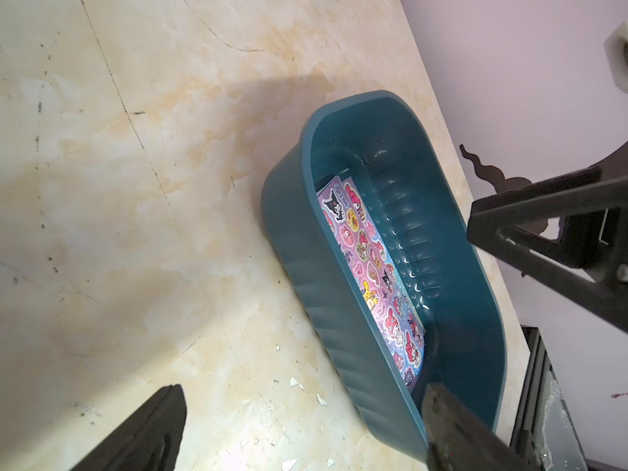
[request] In the direction the gripper is pointing, how far off is the teal storage box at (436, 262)? (Unit: cm) A rough figure will do. Use a full sentence.
[reply] Along the gripper's pointing direction, the teal storage box lies ahead of the fingertips by 19 cm.
[request] Measure the sideways offset of the teal storage box from the jaws. (Unit: cm) A rough figure will do. Use a full sentence.
[reply] The left-right offset of the teal storage box with respect to the end effector is 14 cm to the right.
